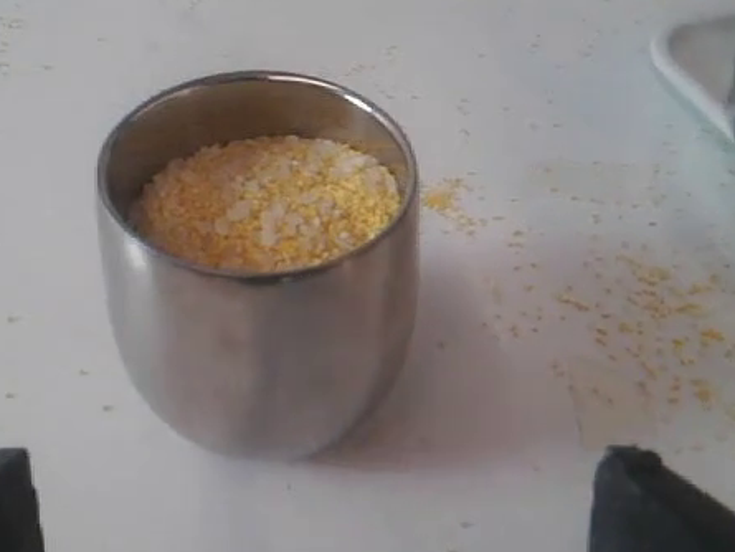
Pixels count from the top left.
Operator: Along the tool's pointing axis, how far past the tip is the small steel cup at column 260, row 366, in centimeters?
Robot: 4.4
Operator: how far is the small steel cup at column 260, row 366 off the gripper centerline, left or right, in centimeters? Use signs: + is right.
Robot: -1.1
